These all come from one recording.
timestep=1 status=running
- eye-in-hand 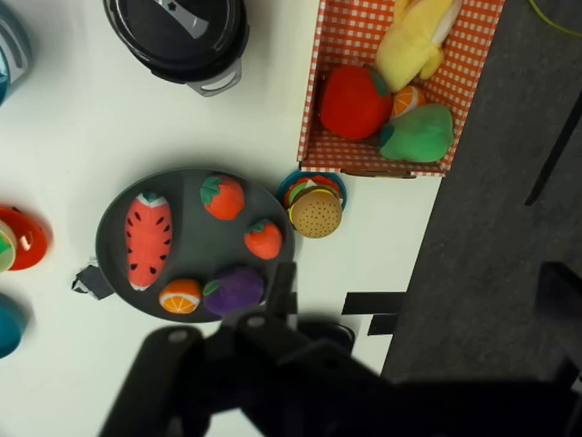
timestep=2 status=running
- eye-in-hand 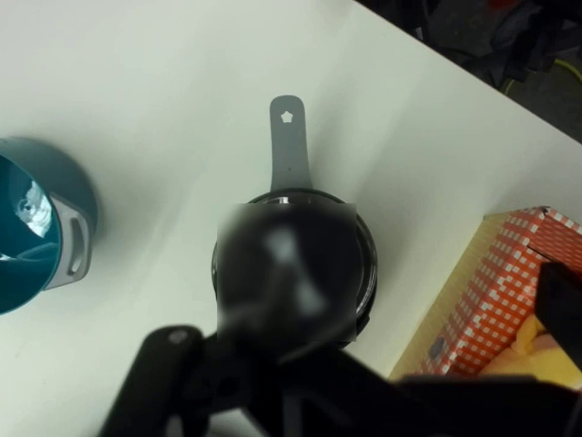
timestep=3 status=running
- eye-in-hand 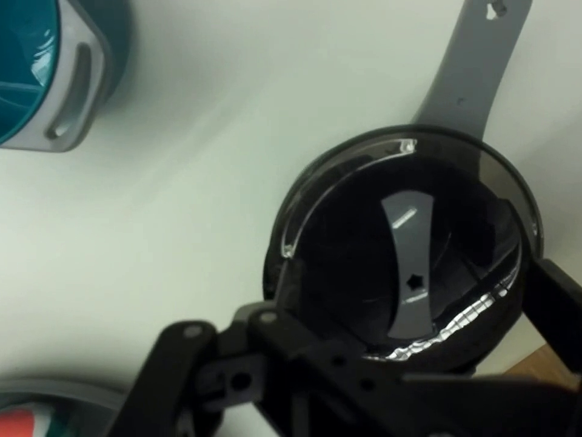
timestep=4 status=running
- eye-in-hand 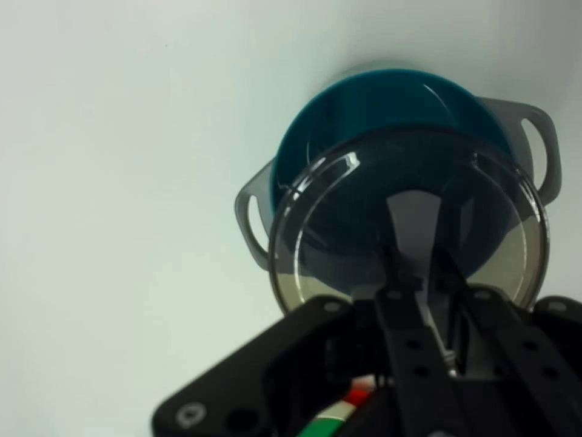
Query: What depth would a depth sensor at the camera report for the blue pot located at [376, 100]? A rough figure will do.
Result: The blue pot located at [376, 100] sits about 7 inches away.
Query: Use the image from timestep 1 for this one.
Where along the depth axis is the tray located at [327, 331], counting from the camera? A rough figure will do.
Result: Looks like 29 inches.
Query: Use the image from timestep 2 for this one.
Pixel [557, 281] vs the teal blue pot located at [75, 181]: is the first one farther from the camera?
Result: no
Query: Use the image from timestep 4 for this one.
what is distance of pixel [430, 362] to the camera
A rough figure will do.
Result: Estimated at 4 inches.
